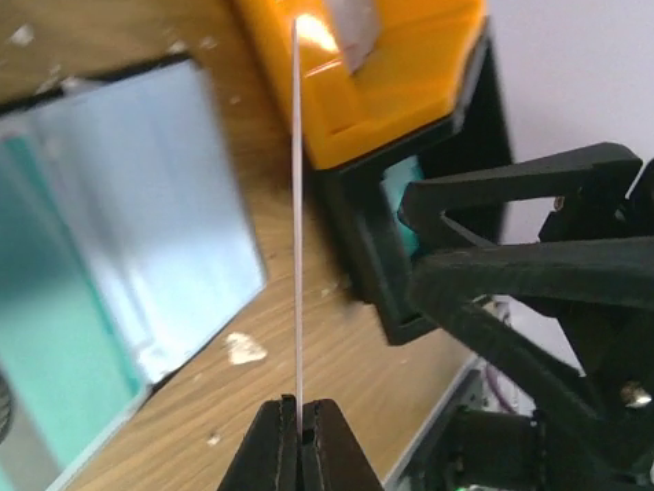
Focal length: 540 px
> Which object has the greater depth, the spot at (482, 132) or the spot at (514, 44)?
the spot at (514, 44)
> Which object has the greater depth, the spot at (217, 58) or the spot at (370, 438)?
the spot at (370, 438)
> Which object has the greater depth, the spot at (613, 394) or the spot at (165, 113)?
the spot at (165, 113)
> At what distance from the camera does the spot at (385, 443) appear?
approximately 0.368 m
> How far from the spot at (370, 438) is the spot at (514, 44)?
approximately 0.536 m
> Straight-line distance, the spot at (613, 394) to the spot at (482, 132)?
approximately 0.273 m
